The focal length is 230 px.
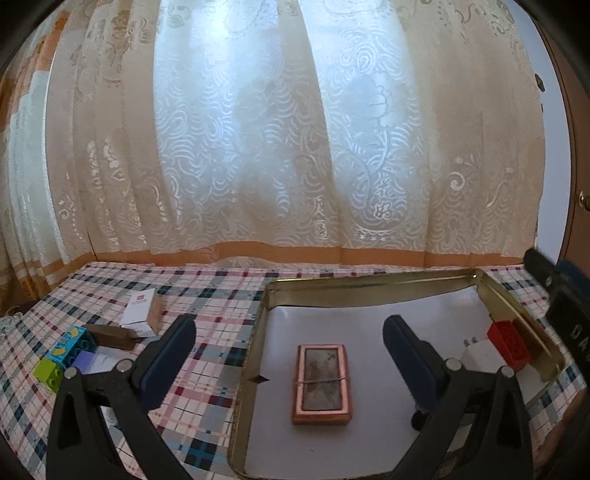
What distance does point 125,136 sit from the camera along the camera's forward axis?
0.948 ft

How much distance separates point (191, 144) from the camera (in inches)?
11.99

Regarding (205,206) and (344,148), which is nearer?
(344,148)

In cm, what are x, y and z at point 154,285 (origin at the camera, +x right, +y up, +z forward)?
(-23.2, -5.7, 34.0)

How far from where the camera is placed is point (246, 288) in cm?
32.7

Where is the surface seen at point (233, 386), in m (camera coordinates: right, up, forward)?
(-0.049, -0.121, 0.174)

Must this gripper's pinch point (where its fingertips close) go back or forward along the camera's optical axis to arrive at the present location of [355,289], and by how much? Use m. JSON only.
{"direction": "forward", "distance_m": 0.118}

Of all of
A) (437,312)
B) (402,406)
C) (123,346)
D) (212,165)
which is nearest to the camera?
(402,406)

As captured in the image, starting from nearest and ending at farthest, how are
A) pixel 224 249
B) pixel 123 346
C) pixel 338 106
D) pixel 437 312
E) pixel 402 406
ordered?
pixel 402 406
pixel 123 346
pixel 437 312
pixel 338 106
pixel 224 249

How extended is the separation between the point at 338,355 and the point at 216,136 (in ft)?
1.17

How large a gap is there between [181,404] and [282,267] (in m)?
0.26

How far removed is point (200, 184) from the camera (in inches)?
13.36

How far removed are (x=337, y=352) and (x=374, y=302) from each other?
0.10 m

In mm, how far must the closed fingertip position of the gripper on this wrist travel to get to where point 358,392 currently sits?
102

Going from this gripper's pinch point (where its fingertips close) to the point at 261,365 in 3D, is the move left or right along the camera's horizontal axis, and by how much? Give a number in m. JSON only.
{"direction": "left", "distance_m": 0.024}

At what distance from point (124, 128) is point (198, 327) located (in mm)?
368

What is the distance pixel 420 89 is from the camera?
0.22 meters

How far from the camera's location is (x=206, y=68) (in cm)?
26.6

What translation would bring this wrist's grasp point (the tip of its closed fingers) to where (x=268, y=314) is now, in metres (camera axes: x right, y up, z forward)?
(-0.022, -0.034, 0.114)

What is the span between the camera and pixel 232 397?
164mm

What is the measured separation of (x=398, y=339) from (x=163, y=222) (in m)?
0.40

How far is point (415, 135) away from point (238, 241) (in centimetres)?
33.4

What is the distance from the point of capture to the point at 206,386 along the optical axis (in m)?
0.17

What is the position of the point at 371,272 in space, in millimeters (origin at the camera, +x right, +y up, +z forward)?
(132, -31, 340)

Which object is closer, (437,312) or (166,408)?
(166,408)

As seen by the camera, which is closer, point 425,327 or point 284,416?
point 284,416

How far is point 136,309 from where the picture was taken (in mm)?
236
